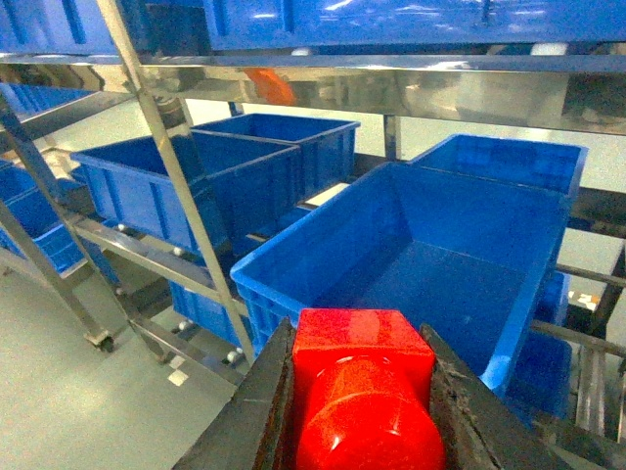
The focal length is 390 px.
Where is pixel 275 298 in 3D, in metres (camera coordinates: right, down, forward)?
(-0.050, 0.061, 0.450)

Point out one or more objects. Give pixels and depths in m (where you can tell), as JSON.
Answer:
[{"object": "shelf", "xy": [391, 93]}, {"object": "red block", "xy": [364, 393], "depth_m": 0.070}]

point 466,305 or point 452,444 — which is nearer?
point 452,444

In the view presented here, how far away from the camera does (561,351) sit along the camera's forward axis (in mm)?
856

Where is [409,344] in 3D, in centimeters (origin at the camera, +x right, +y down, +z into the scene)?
(2.0, 2.2, 8.6)

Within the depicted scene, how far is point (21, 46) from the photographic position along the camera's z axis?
76.9cm

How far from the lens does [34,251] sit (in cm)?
127.8

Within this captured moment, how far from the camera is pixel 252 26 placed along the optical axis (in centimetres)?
44.2

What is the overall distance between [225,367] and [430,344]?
1127 millimetres

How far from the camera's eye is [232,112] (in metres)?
1.486

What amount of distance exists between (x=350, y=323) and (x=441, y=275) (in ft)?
2.185

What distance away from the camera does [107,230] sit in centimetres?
100.2

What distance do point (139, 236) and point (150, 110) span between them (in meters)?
0.537

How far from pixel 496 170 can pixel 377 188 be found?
0.494 meters

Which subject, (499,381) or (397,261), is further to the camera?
(397,261)

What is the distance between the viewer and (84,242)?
1140mm

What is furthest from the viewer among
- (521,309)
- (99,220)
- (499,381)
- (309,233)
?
(99,220)

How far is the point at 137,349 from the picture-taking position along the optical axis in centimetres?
158.1
